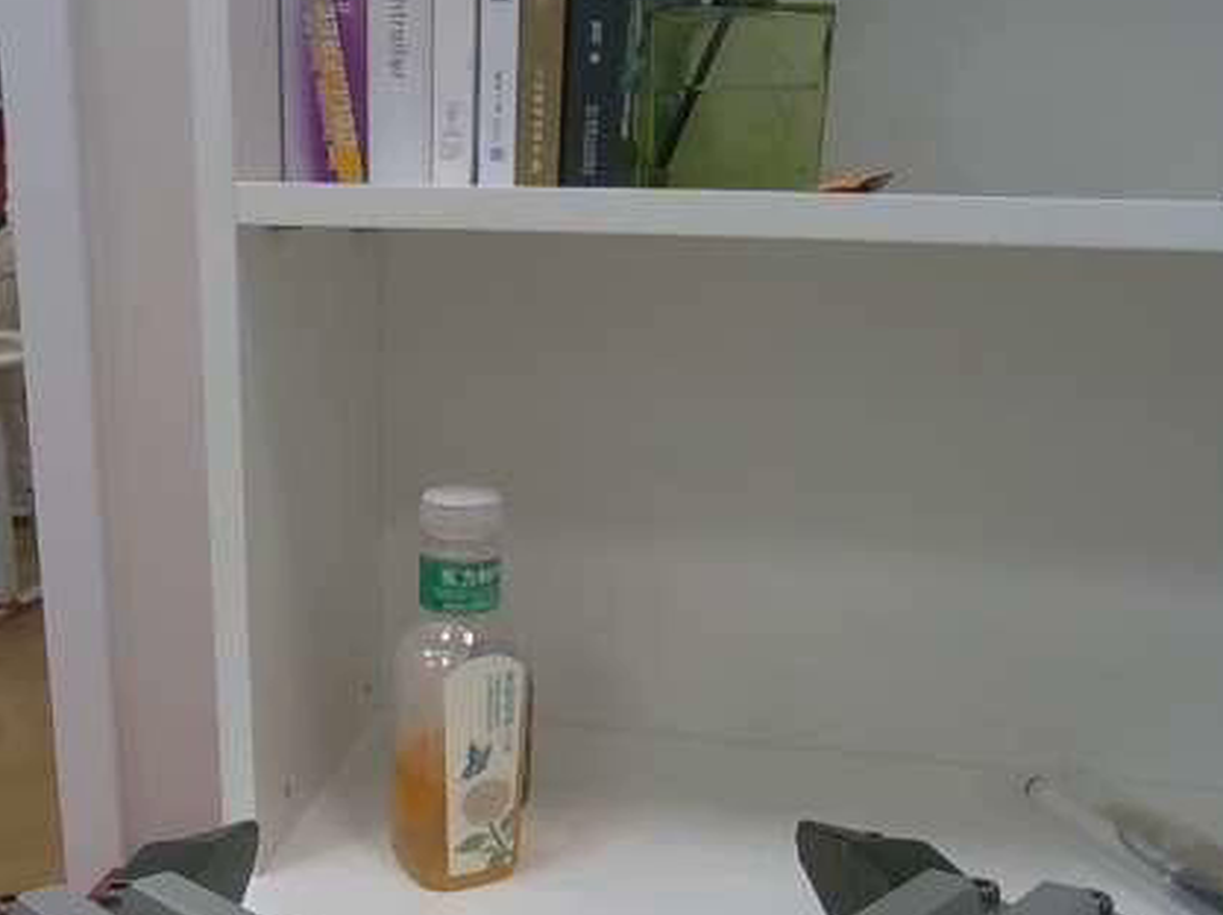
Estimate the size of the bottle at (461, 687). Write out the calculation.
Actual size: about 20.5 cm
Edges: (457, 887), (466, 488)
Size in pixels = sqrt((466 - 457)^2 + (887 - 488)^2) = 399 px
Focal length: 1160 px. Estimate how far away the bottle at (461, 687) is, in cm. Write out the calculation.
Depth = focal length * actual size / size in pixels = 1160 * 20.5 / 399 = 59.6 cm
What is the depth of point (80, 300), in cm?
78.7
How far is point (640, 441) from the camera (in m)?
0.74
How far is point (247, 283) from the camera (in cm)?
53.0
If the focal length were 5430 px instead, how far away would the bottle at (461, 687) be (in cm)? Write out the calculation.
Depth = focal length * actual size / size in pixels = 5430 * 20.5 / 399 = 279.0 cm
